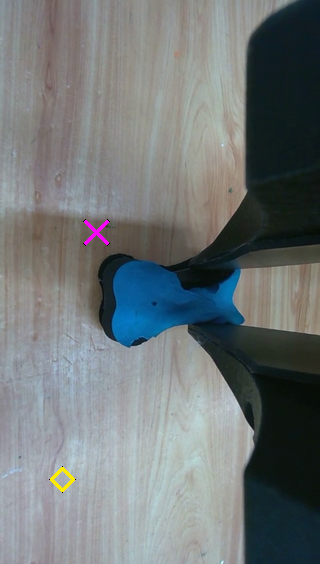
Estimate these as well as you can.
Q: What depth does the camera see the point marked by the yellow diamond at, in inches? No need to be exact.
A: 5 in
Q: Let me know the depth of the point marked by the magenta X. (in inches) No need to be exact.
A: 5 in
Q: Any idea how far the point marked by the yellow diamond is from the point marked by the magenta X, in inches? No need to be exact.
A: 4 in
